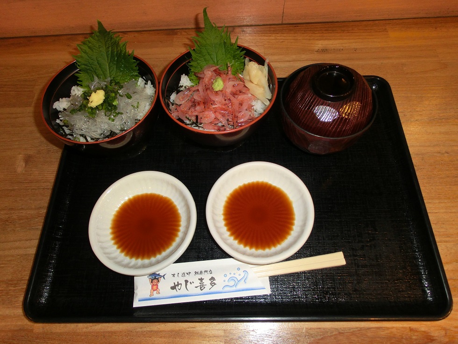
<question>What's the minimum gripper opening that fits around the soy sauce in dish near [259, 215]? Tell me briefly.</question>
<answer>The soy sauce in dish near [259, 215]: about 7.8 cm.</answer>
<question>Width of the red lacquer bowl near [206, 135] please. Tell me briefly.</question>
<answer>Roughly 12.2 cm.</answer>
<question>how wide the red shrimp garnish near [215, 102] is? Tell me briefly.</question>
<answer>It's about 9.6 cm across.</answer>
<question>Width of the wooden chopstick near [301, 265] please. Tell me briefly.</question>
<answer>1.2 cm or so.</answer>
